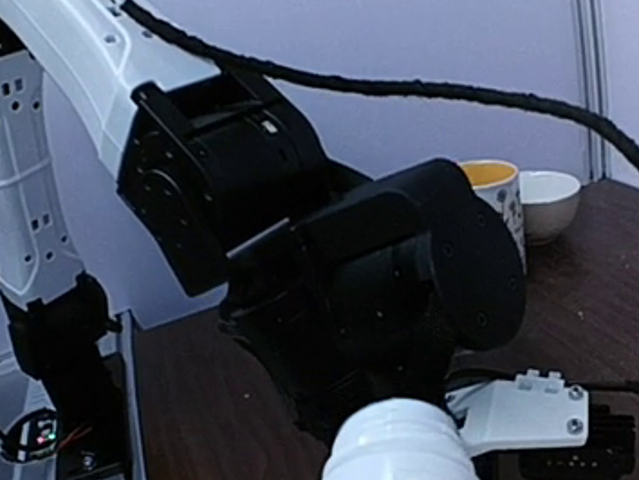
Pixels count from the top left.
From pixel (428, 349), how far is pixel (504, 170) (cm)? Format: JSON
Answer: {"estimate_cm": 44.0}
How far is pixel (578, 170) located from pixel (542, 269) (cm)? Format: JSON
Answer: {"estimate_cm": 34.3}
Report the depth value at pixel (504, 170). [cm] Format: JSON
Answer: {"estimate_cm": 60.6}
Range to pixel (578, 170) (cm)? Format: JSON
Answer: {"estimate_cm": 89.8}
Could you estimate how far pixel (472, 271) is from the camera (cm)? Format: JSON
Answer: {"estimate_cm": 20.6}
Is the separation between pixel (428, 349) and the camera under 30 centimeters? Format: JSON
Answer: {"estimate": true}
